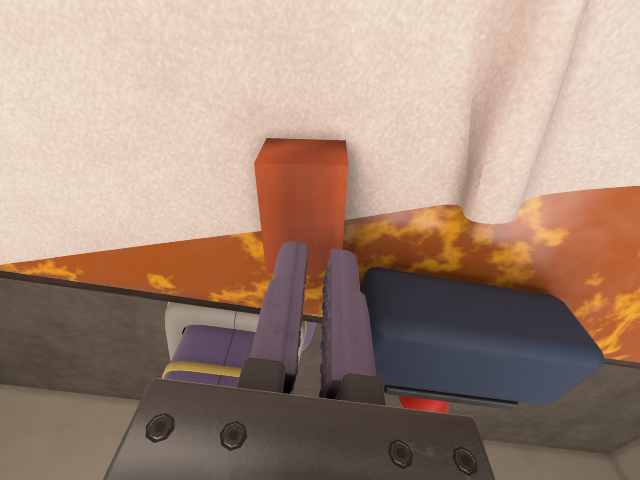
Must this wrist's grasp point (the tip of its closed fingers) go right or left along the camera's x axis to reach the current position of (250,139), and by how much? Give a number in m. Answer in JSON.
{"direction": "left", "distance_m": 0.032}

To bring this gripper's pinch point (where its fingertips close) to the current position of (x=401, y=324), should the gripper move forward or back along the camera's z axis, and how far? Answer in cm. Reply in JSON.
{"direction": "forward", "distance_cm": 2.7}

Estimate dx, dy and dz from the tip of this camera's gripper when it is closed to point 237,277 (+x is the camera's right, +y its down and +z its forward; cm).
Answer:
(-5.2, 1.6, 7.8)

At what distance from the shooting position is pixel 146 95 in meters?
0.142

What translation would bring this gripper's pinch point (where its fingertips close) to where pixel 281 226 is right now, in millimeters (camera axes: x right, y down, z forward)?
(-16, -15, 15)

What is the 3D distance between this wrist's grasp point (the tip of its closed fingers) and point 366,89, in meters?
0.077

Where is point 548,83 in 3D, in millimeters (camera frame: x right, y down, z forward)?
(81, -56, 113)

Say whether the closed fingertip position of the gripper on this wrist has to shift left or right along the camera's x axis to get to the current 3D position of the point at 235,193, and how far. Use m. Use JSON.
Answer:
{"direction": "left", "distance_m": 0.044}

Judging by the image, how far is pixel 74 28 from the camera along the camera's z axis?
12.7 centimetres

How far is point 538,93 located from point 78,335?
1.890m

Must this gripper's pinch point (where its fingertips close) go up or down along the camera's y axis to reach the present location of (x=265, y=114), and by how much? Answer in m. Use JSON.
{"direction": "up", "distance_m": 0.066}

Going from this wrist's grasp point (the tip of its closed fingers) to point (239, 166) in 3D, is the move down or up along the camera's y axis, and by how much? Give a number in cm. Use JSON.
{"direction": "up", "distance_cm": 4.6}

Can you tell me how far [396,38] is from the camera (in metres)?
0.126

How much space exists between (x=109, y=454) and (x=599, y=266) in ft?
7.115

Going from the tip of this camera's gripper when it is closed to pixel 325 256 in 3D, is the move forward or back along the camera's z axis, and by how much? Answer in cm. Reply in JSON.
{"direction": "forward", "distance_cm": 2.5}

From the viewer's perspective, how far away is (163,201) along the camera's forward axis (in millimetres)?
174

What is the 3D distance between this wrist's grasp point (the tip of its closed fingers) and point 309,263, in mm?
29

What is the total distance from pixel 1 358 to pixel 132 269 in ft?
7.021

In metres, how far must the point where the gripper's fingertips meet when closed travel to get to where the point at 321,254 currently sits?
0.025

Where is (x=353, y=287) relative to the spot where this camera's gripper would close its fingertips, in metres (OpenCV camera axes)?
(0.013, 0.008, -0.021)
